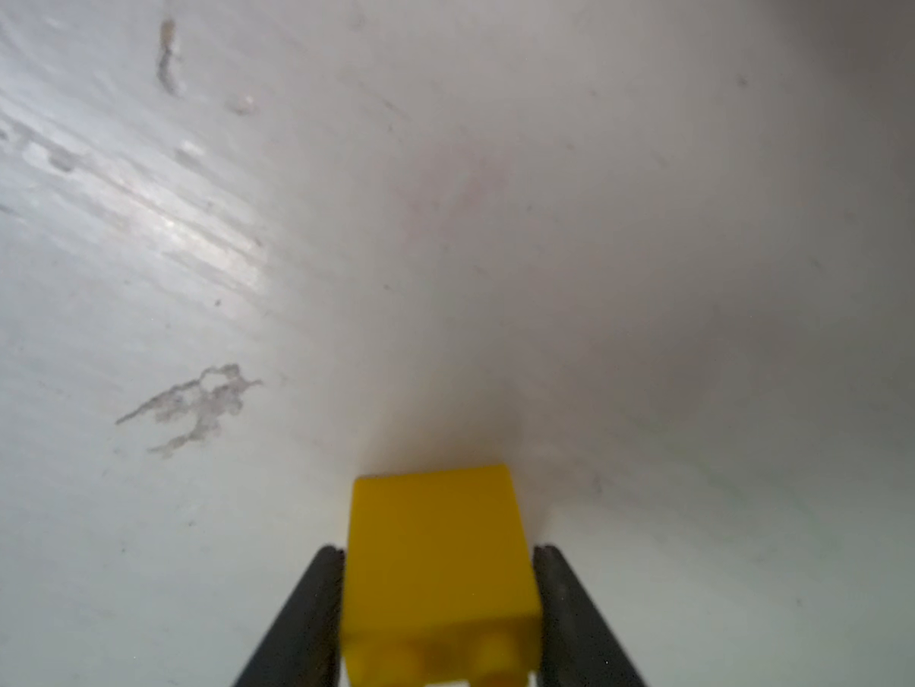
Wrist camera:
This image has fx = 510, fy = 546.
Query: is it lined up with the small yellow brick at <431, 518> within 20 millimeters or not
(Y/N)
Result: Y
